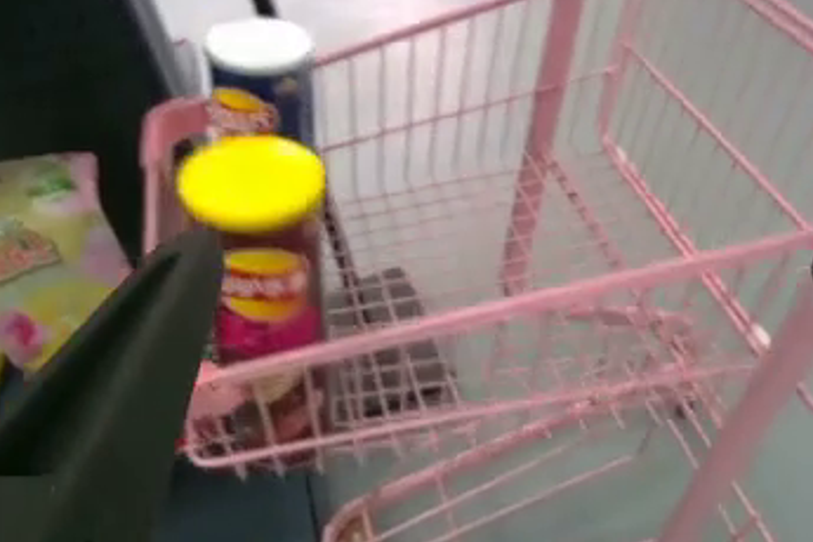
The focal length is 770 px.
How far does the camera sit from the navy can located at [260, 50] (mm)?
479 mm.
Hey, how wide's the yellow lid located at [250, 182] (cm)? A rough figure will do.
7 cm.
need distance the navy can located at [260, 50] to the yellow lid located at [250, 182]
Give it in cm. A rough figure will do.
16 cm.
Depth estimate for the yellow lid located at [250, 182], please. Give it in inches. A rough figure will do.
14 in.
